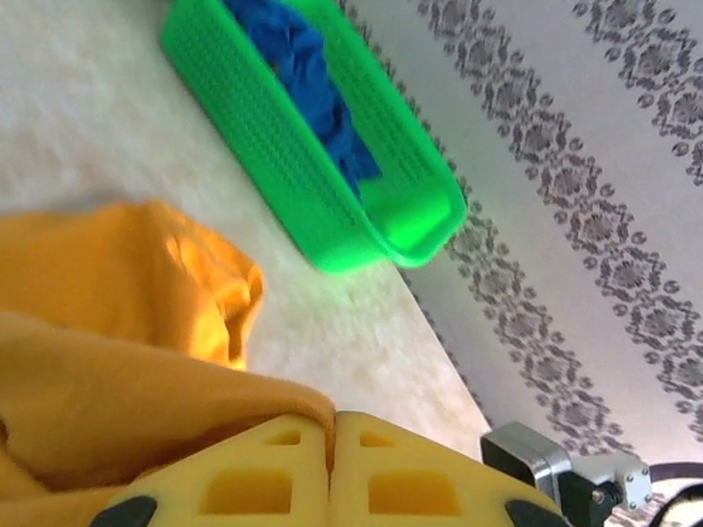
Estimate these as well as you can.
viewer distance to the surface at (200, 128) (cm) = 52.2
farther item, the surface at (70, 203) vs the surface at (403, 367) = surface at (403, 367)
the surface at (445, 204) camera range (cm) = 66.1
closer: the surface at (359, 38) or the surface at (27, 309) = surface at (27, 309)
